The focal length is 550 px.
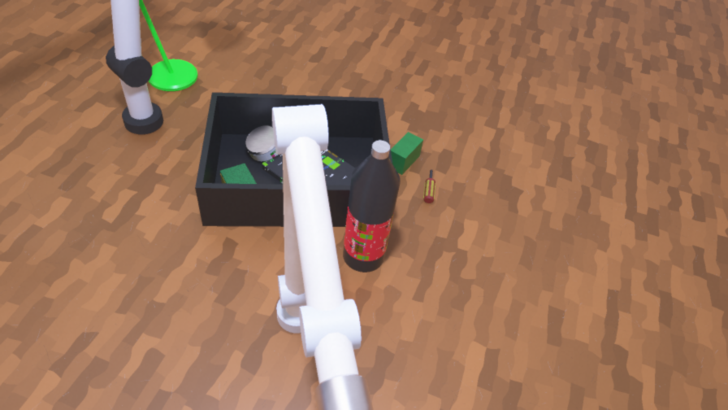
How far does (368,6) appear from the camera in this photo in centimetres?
183.3

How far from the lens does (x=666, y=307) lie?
1.152 metres

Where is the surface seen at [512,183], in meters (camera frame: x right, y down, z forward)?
(0.361, -0.052, 1.350)

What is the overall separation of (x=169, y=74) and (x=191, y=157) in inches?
12.10

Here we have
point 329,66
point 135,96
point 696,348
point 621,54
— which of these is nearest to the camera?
point 696,348

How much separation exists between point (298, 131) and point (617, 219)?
3.064 feet

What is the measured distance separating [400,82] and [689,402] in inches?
40.45

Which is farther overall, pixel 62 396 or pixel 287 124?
pixel 62 396

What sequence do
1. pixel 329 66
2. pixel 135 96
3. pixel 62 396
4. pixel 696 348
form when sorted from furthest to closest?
1. pixel 329 66
2. pixel 135 96
3. pixel 696 348
4. pixel 62 396

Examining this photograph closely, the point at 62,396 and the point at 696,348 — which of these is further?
the point at 696,348

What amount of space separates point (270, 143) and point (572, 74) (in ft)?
3.200

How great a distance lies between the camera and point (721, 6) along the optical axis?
6.820 feet

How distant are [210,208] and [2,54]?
2.791ft

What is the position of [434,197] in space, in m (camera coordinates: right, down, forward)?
(0.161, -0.018, 1.272)

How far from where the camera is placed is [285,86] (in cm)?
151.2

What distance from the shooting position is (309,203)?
656 millimetres

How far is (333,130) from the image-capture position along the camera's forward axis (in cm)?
137.7

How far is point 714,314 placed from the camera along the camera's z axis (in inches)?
45.40

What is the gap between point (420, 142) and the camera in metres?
1.330

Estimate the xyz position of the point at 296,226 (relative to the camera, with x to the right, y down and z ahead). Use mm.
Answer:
(-80, 26, 664)

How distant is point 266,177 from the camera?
128.0 cm

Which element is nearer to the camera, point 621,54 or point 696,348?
point 696,348

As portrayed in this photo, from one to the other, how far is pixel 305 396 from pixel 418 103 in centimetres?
86.5
